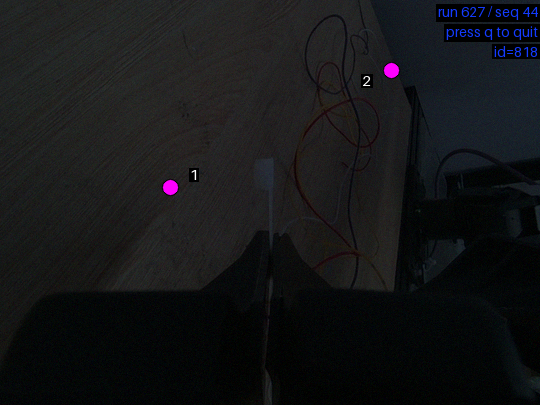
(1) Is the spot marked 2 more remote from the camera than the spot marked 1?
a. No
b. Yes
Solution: b
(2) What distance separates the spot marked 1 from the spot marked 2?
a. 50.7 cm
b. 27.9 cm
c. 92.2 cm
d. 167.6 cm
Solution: a
